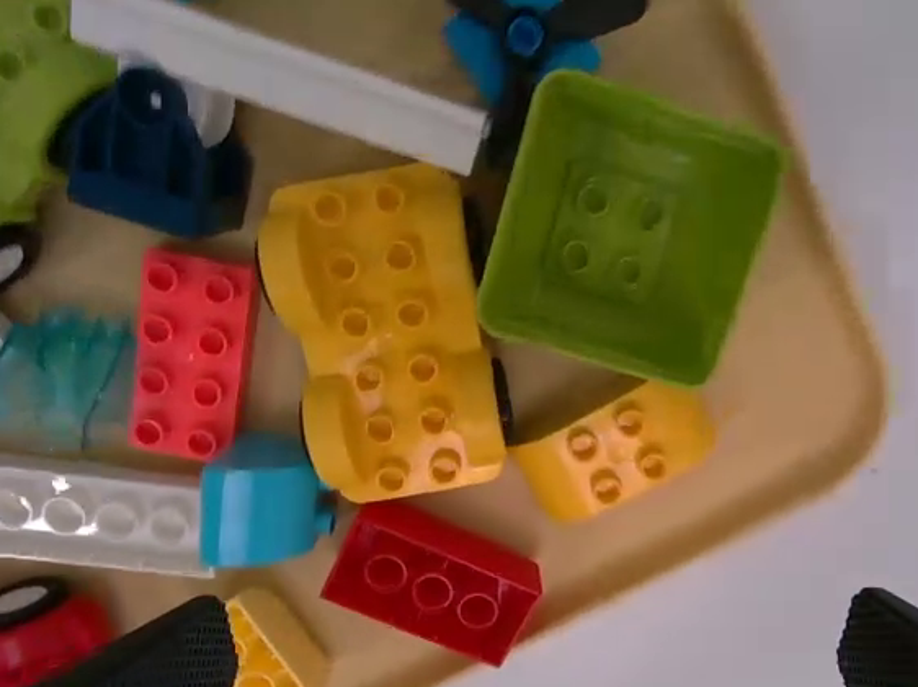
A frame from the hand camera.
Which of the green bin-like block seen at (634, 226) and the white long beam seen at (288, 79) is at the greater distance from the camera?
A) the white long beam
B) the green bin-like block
B)
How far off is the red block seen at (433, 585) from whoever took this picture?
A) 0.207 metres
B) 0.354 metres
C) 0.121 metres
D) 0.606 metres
A)
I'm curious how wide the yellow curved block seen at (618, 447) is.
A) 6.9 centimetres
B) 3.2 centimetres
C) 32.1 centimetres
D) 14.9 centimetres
B)
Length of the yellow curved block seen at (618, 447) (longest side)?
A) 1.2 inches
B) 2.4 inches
B)
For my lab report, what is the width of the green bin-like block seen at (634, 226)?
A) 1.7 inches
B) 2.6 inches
B)
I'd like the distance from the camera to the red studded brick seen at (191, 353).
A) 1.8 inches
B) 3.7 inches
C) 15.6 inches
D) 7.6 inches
D)
